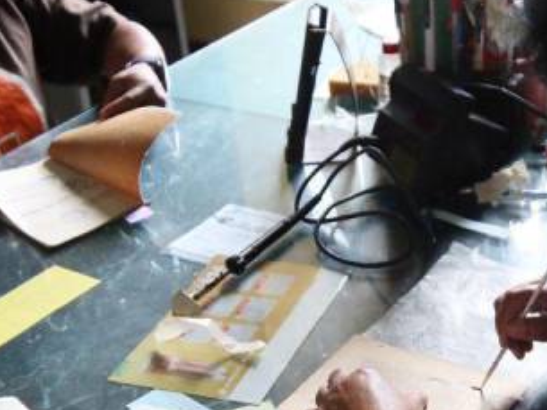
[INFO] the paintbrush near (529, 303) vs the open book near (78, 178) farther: the open book
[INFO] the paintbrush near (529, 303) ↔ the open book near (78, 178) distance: 53 cm
